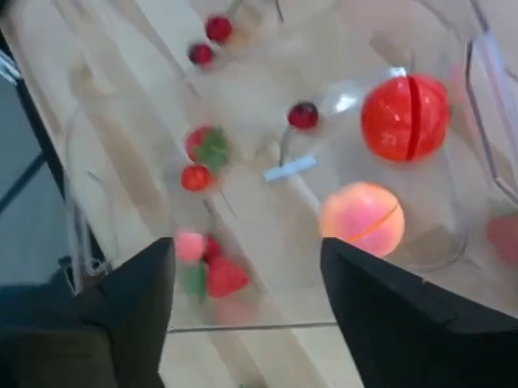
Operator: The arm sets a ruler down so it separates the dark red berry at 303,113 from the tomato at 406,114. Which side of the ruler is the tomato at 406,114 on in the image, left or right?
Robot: Right
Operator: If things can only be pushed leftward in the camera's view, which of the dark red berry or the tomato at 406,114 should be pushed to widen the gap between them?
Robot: The dark red berry
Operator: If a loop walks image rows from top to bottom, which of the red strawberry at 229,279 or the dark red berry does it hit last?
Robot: The red strawberry
